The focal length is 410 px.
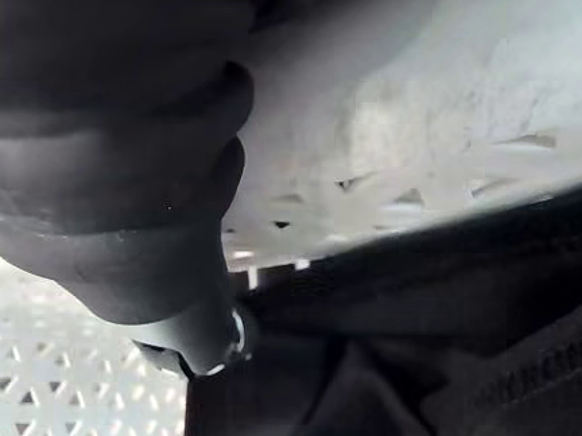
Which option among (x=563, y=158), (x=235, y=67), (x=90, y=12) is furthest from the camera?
(x=563, y=158)

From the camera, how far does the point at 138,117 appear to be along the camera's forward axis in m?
0.047

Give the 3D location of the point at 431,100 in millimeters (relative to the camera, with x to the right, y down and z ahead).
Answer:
(24, -20, 70)

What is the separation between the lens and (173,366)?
8.8cm

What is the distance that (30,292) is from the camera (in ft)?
0.490

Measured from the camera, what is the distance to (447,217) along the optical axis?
91 millimetres

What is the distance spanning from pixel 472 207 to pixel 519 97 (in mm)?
26

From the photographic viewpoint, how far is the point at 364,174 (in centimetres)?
8.3

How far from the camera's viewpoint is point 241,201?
91mm

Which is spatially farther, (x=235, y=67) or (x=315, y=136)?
(x=315, y=136)

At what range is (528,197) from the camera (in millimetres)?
84

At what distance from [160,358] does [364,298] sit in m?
0.059

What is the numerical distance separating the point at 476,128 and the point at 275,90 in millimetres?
37

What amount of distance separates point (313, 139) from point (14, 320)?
0.135 m

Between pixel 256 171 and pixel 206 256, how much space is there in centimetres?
2.3

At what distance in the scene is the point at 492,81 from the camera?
0.067 metres

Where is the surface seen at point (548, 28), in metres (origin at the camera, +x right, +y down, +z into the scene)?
(0.038, -0.028, 0.060)

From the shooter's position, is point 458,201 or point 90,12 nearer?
point 90,12

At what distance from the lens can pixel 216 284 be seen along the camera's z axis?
77 millimetres

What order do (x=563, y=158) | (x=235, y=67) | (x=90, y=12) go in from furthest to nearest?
(x=563, y=158), (x=235, y=67), (x=90, y=12)

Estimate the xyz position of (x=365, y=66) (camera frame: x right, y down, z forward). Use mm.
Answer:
(12, -24, 67)
